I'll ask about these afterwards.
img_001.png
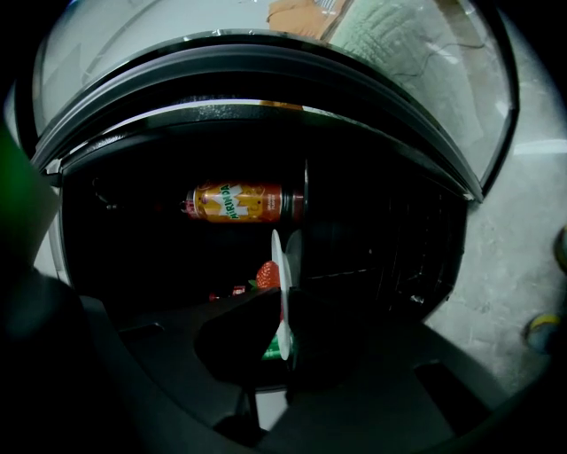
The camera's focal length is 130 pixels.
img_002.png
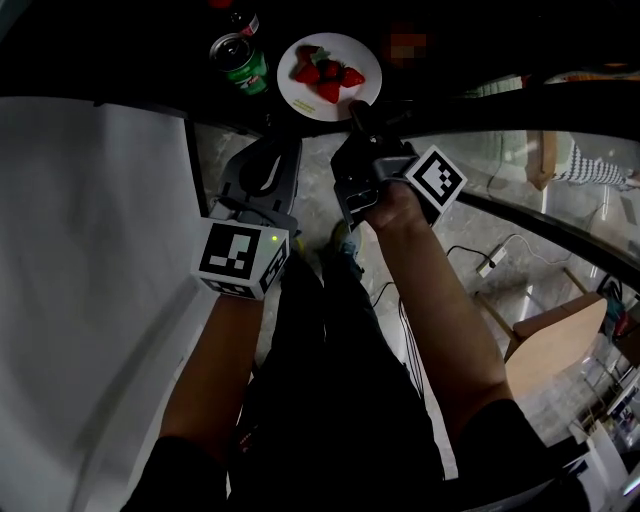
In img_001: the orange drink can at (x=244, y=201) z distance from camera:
15.5 centimetres
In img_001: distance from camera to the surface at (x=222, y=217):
16.0 centimetres
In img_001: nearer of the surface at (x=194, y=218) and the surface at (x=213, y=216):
the surface at (x=213, y=216)
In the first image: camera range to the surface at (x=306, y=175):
10.3 centimetres
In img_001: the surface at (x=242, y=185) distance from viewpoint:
15.4 centimetres
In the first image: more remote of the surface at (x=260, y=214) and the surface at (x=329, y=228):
the surface at (x=329, y=228)
